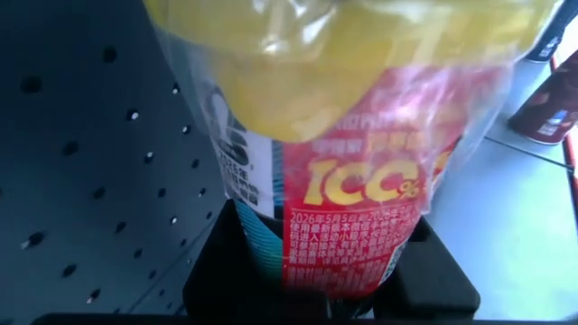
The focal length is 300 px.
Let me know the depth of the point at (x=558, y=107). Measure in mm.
368
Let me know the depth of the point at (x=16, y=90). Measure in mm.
82
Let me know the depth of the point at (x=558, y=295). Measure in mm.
259
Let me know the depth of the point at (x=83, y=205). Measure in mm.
116
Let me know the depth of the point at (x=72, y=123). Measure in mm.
98
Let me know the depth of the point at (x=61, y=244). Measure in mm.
115
